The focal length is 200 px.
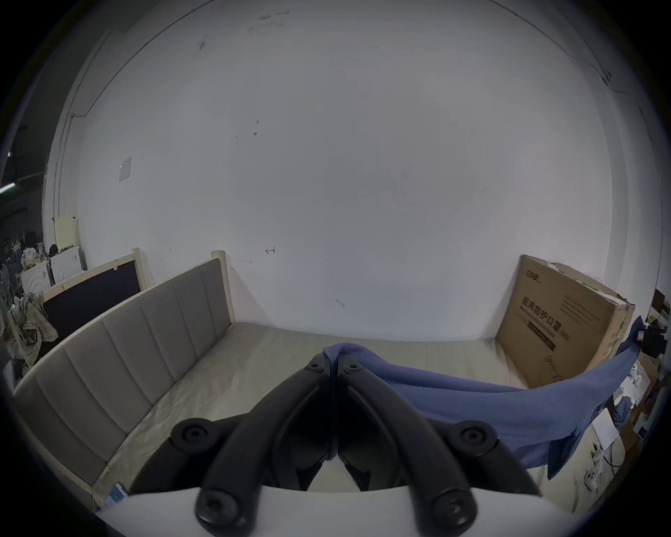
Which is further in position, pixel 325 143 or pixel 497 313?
pixel 497 313

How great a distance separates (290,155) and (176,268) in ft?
3.164

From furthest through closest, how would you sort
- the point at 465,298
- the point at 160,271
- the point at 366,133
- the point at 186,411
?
1. the point at 160,271
2. the point at 465,298
3. the point at 366,133
4. the point at 186,411

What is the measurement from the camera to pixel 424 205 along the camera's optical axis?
74.6cm

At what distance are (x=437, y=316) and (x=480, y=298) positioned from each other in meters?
0.255

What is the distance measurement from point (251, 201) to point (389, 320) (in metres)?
0.856

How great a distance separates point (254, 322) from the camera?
1006mm

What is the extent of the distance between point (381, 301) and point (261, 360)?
59.1cm

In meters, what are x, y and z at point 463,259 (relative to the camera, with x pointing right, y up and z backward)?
(0.584, 0.045, -0.790)

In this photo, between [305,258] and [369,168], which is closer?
[369,168]

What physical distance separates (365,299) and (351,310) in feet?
0.294

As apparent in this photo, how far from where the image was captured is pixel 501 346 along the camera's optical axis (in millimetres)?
786

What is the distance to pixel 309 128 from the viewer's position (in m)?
0.699

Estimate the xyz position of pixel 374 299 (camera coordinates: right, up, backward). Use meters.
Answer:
(0.176, -0.137, -0.896)

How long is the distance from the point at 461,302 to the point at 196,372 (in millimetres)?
1231

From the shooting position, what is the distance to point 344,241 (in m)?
0.833

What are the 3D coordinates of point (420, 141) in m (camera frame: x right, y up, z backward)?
(0.348, 0.526, -0.663)

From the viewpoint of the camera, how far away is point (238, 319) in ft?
3.353

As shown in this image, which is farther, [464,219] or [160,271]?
[160,271]

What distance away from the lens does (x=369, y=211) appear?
784mm

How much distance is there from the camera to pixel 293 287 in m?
0.927

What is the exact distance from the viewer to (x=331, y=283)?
898mm

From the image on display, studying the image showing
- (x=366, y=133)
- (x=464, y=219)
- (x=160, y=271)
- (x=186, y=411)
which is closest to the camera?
(x=186, y=411)
